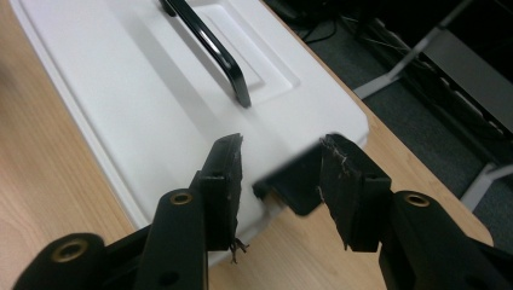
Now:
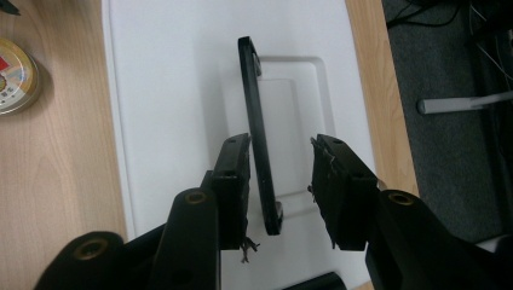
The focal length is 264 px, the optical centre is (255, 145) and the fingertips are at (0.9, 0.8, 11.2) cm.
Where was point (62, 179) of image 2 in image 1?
[25, 234]
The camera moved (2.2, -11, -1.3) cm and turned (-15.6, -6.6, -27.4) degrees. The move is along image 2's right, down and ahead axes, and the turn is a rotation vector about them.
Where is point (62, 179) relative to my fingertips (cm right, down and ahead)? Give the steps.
Match in image 1: (25, 234)
Lens distortion: small
Corrected for the turn = (25, 234) rotated by (15.6, 6.6, 27.4) degrees = (75, 60)
Shift in y = 60 - 179 = -119 px
Pixels from centre = 60 - 145 = -85 px
Depth = (focal length * move down - pixels from centre * move ahead) / shift = (264 * (-11) - (-85) * (-1.3)) / (-119) = (-2904 - 110.5) / (-119) = -3014.5 / (-119) = 25.3 cm
Right of the camera: about -18.8 cm
Down from the camera: about 3.3 cm
Offset = (right, down, depth) - fingertips = (-18.8, 3.3, 25.3) - (0.9, 0.8, 11.2) = (-19.7, 2.5, 14.1) cm
Would the fingertips close on that exact spot? no
